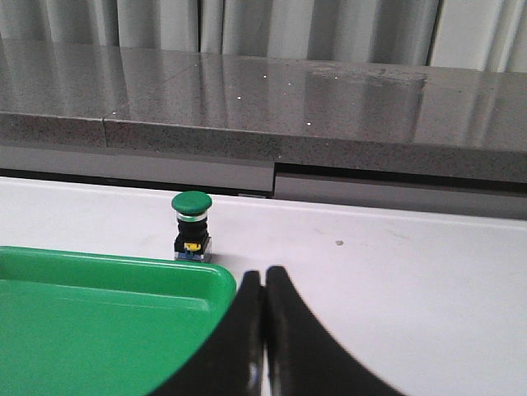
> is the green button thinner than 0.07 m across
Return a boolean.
True
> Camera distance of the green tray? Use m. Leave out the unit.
0.339
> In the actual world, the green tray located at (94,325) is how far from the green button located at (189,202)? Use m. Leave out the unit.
0.130
